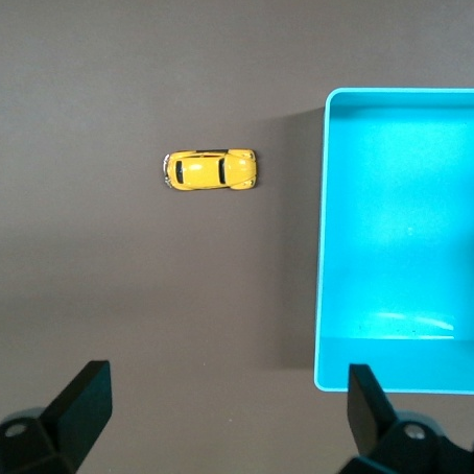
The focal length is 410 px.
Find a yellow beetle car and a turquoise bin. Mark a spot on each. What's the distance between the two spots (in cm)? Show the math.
Yellow beetle car: at (189, 170), depth: about 46.6 cm
Turquoise bin: at (449, 184), depth: about 48.8 cm
Difference in the image plane: about 31.1 cm
Depth difference = 48.8 - 46.6 = 2.2 cm
Straight-line distance = sqrt(difference in the image plane^2 + depth difference^2) = sqrt(31.1^2 + 2.2^2) = 31.2 cm
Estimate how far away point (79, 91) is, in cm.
48.1
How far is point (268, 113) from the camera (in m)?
0.479
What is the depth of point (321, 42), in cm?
45.8
